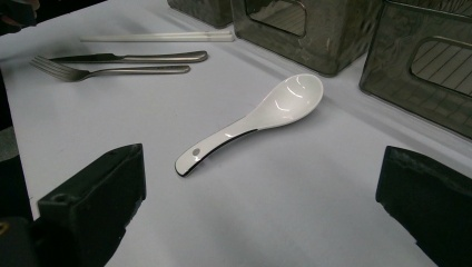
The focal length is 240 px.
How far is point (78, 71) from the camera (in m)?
0.301
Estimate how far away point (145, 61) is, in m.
0.299
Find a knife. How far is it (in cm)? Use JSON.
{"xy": [198, 56], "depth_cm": 28.5}
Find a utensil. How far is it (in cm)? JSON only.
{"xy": [222, 36], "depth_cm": 31.8}
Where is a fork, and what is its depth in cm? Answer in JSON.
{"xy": [69, 75], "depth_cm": 29.8}
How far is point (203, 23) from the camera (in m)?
0.353
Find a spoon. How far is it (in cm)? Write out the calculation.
Position in the image: (292, 100)
Opposite edges: (176, 169), (320, 82)
Size in the image = sqrt((320 - 176)^2 + (169 - 82)^2) = 168 px
Real size ≈ 13.2 cm
Distance = focal length * real size / size in the image = 240 * 13.2 / 168 = 18.9 cm
